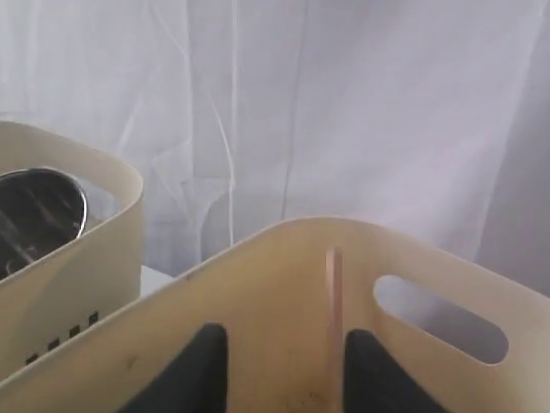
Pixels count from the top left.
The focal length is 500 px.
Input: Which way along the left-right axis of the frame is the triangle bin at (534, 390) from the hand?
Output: Right
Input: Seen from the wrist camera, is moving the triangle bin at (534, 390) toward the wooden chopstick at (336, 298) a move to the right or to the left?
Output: Left
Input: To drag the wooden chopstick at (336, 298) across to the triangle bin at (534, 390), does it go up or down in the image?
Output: Down
